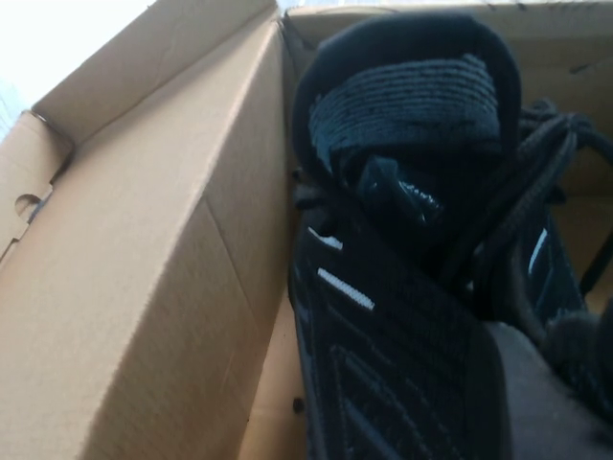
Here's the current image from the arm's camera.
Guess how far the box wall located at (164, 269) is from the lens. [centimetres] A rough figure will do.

20

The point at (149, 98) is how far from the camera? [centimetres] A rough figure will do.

36

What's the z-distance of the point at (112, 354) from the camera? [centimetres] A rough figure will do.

18

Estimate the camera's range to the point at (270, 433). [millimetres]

284

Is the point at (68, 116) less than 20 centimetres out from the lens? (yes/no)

no

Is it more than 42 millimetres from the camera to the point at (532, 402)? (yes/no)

yes

